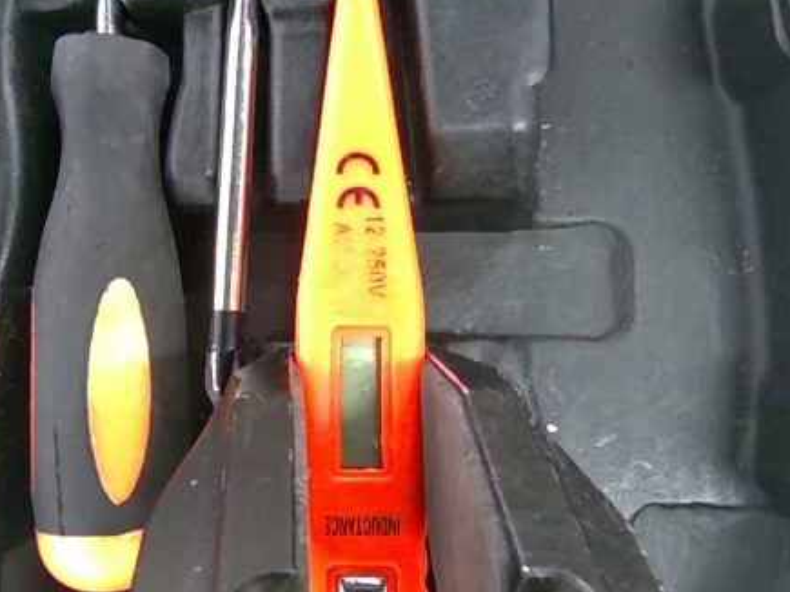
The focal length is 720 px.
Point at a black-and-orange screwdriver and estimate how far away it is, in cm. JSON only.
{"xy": [95, 387], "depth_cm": 10.0}
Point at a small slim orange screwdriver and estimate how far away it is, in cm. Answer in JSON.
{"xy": [349, 244], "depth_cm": 9.3}
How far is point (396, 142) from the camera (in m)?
0.096
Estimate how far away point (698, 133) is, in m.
0.113
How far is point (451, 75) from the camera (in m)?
0.100
